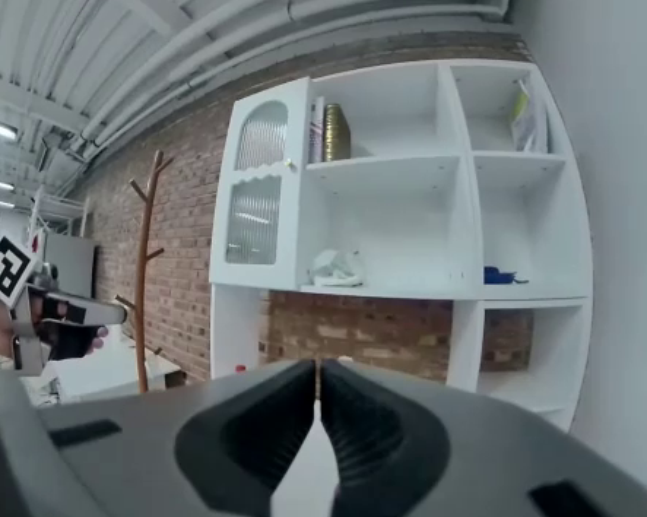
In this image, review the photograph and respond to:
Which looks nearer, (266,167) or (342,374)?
(342,374)

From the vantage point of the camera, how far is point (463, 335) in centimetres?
48.4

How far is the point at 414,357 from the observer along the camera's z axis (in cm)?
70.8

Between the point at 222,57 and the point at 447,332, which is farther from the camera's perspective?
the point at 222,57

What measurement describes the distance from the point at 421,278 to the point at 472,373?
32.8 centimetres

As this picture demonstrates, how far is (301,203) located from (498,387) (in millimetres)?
718

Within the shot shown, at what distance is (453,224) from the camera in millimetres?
556

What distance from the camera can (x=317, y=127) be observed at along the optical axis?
58.3 centimetres

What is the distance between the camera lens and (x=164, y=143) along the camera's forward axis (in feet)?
4.48

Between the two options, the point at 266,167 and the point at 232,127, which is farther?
the point at 232,127

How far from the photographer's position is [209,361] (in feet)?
3.30

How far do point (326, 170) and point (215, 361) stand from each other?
0.66m

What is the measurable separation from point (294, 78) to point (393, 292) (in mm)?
1245

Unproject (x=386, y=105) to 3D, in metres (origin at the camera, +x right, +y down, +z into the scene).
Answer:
(0.223, -0.531, 0.663)

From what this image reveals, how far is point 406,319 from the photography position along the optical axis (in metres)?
0.73

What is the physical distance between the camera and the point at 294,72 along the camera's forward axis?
1016 millimetres

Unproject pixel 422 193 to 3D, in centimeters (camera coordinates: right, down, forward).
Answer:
(32.6, -21.1, 67.3)

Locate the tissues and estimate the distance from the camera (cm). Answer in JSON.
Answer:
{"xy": [336, 266], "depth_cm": 53.9}
